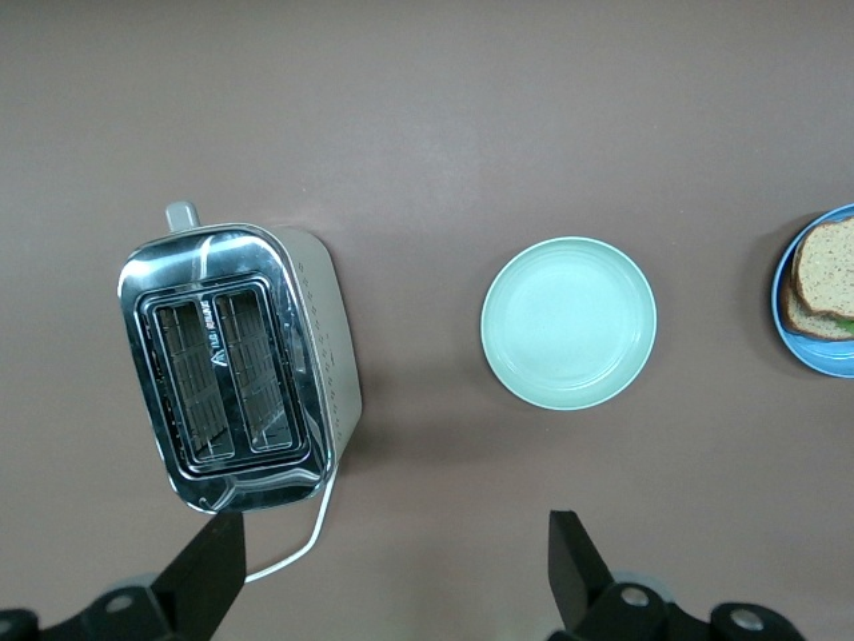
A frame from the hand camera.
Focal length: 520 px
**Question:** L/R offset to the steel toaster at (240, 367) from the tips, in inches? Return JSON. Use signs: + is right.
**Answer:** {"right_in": -6.0}

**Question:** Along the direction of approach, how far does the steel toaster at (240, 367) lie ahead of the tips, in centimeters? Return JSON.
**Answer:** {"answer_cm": 27.9}

